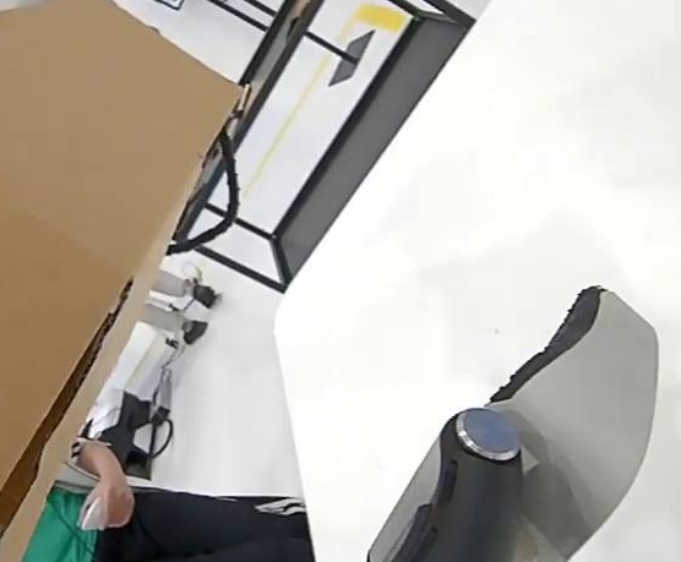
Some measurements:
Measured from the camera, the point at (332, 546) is 47.1 cm away.
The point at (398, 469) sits 44.5 cm from the camera.
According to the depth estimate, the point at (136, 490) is 116.1 cm from the camera.
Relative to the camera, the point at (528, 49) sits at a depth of 52.1 cm.
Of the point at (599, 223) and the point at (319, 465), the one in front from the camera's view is the point at (599, 223).
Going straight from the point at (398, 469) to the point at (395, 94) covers 125.7 cm.
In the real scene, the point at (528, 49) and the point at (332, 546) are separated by 43.1 cm, point to point.
